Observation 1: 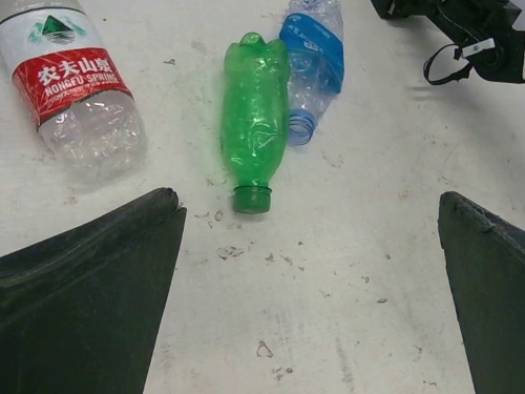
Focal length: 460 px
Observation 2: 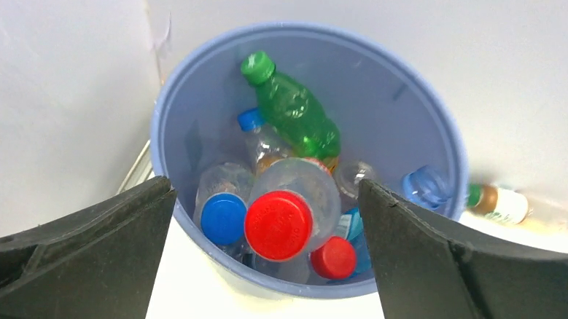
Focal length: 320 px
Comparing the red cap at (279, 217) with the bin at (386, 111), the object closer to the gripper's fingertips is the red cap.
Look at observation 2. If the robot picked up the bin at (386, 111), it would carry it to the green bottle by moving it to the left in the frame.
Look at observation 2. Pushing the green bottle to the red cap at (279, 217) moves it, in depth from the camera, closer
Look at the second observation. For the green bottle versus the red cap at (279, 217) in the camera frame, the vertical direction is up.
